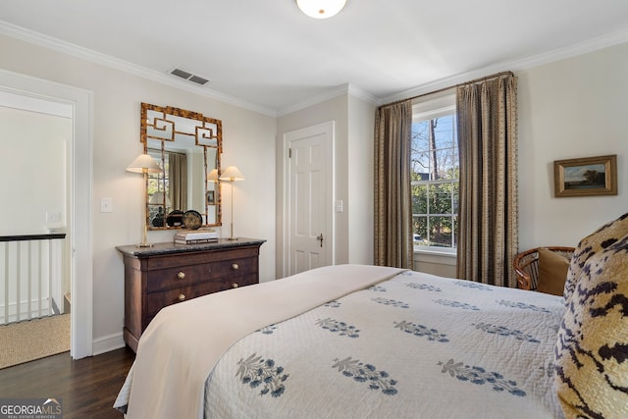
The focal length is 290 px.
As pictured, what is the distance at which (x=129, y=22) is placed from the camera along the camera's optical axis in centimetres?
210

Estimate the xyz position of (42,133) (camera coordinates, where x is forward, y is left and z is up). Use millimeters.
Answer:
(3691, 3428, 955)

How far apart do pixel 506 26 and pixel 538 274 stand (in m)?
1.92

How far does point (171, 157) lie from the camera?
2996 mm

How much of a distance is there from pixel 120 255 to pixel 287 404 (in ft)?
8.43

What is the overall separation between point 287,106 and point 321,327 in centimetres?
327

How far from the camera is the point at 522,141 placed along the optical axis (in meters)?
2.66

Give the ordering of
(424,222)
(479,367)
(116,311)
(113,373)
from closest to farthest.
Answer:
(479,367), (113,373), (116,311), (424,222)

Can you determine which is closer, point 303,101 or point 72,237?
point 72,237

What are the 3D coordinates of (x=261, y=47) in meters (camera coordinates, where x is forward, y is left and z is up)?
(2.45, 0.44, 1.36)

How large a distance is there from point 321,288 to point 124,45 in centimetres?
253

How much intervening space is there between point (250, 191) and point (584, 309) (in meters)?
3.37

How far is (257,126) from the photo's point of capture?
3.79 metres

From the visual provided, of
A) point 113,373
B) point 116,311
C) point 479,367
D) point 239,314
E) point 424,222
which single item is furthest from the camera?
point 424,222

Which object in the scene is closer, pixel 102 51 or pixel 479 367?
pixel 479 367

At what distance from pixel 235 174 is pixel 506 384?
2.99 m

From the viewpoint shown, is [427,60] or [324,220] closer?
[427,60]

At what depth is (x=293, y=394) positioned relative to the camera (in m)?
0.73

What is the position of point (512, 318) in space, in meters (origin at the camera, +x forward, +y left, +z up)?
(1.15, -0.78, -0.43)

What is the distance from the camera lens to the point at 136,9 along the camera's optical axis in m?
1.97

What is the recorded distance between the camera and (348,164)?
3.22m

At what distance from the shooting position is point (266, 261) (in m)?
3.86

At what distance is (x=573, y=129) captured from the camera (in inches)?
95.6
